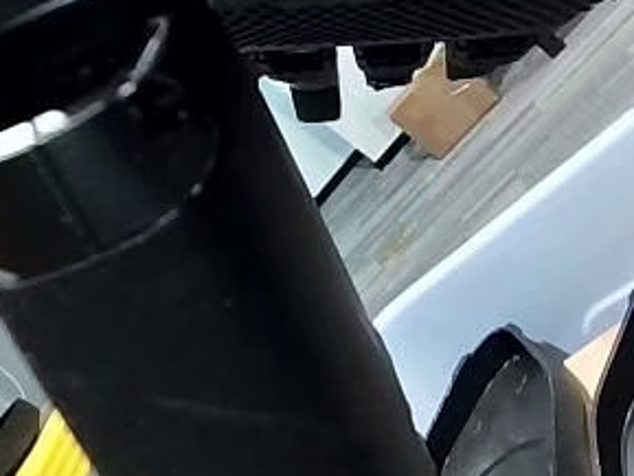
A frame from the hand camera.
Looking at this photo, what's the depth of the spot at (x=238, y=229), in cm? Roughly 6.7 cm.
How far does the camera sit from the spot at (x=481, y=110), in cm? Roughly 165.1 cm.
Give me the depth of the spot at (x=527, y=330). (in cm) Roughly 41.8 cm.
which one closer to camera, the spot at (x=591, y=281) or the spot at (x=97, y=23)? The spot at (x=97, y=23).
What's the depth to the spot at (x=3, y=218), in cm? Roughly 6.2 cm.
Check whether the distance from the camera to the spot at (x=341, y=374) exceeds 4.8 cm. Yes.
